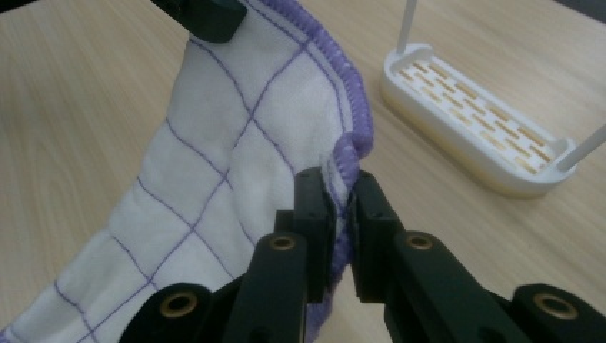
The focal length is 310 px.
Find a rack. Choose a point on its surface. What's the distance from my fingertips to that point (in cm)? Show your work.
Where the fingertips would meet: at (326, 189), depth ≈ 11.2 cm
Rack: at (472, 119), depth ≈ 25.4 cm
Forward = object depth − fingertip depth = 25.4 − 11.2 = 14.2 cm
Right of the fingertips ≈ 13.1 cm
Down from the fingertips ≈ -4.9 cm
Distance = √(forward² + right² + down²) = √(14.2² + 13.1² + (-4.9)²) = 19.9 cm
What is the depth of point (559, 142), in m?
0.231
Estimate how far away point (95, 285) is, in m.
0.198
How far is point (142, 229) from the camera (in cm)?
20.5
